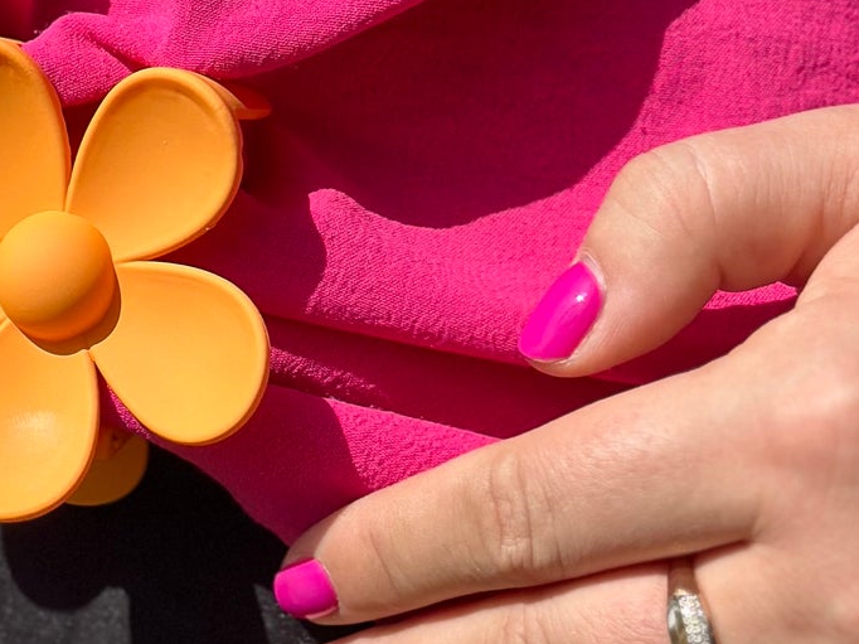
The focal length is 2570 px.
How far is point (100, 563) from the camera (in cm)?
37.2
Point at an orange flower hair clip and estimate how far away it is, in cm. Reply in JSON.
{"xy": [45, 277], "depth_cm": 34.8}
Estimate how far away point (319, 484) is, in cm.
35.7
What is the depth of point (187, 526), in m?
0.373
